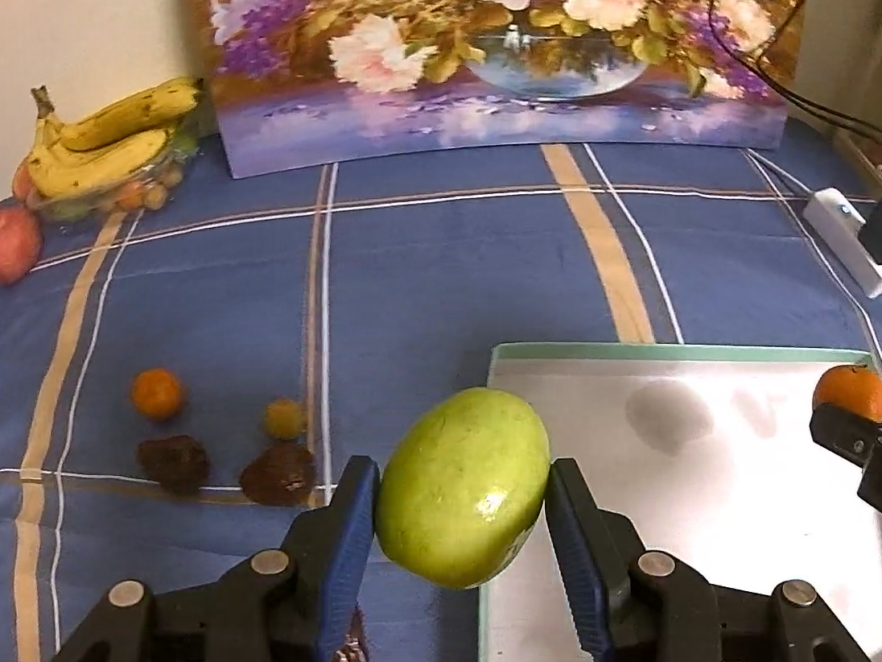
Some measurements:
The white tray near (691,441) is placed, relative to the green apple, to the right in this shot.
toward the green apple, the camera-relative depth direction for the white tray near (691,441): closer
